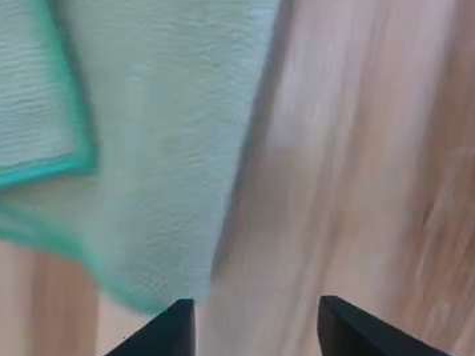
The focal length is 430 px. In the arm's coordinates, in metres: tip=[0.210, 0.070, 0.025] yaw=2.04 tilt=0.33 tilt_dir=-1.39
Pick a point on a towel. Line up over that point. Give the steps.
Towel: pixel (60, 119)
Spot straight below the gripper: (280, 271)
Gap right in the image ≈ -0.074 m
Gap up in the image ≈ 0.050 m
Image right, in the arm's axes = (cos(yaw), sin(yaw)) = (cos(2.04), sin(2.04)) = (-0.452, 0.892)
Image up, in the arm's axes = (-sin(yaw), cos(yaw)) = (-0.892, -0.452)
Move = gap right × image right + gap up × image up = -0.074 × (-0.452, 0.892) + 0.050 × (-0.892, -0.452) = (-0.011, -0.089) m
Goal = tip + move = (0.210, 0.070) + (-0.011, -0.089) = (0.199, -0.019) m
Distance to move = √((-0.011)² + (-0.089)²) = 0.090 m
Lined up before the move (within 0.02 m)? 0.090 ≥ 0.02, so no
